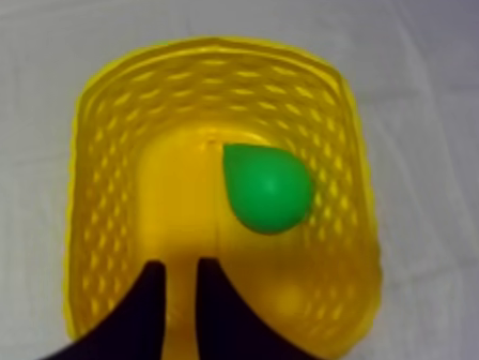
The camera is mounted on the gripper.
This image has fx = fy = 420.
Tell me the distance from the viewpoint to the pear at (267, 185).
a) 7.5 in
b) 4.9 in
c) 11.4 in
c
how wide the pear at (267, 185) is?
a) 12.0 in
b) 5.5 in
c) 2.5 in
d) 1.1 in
c
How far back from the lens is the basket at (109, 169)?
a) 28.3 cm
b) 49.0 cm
a
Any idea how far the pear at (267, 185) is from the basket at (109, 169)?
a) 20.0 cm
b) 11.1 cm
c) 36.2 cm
b
